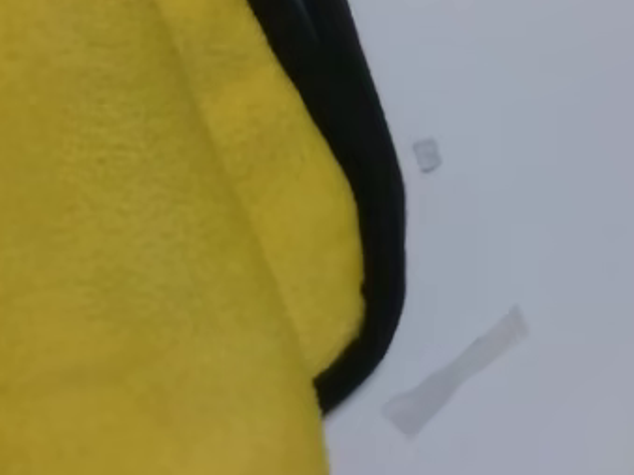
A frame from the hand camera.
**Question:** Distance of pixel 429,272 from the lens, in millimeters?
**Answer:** 265 mm

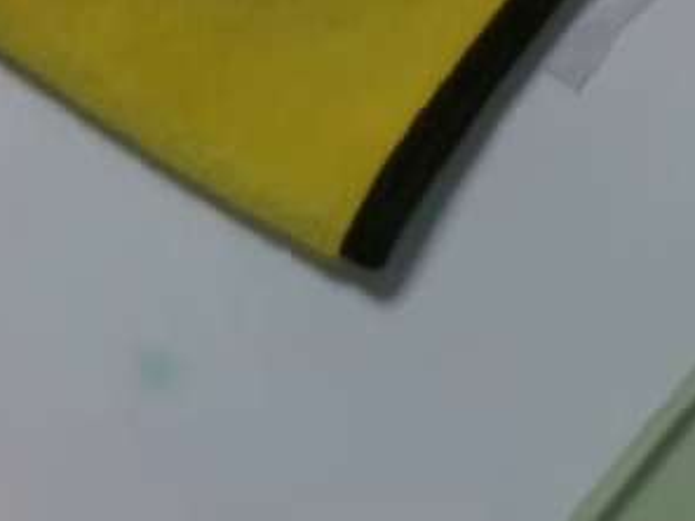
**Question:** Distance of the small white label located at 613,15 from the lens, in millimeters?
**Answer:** 316 mm

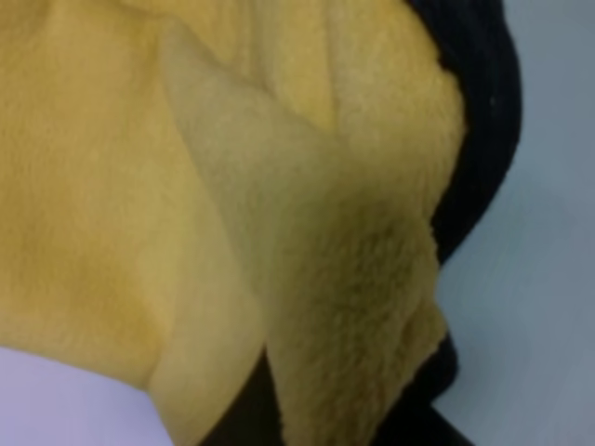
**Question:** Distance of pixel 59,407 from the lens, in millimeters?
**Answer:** 233 mm

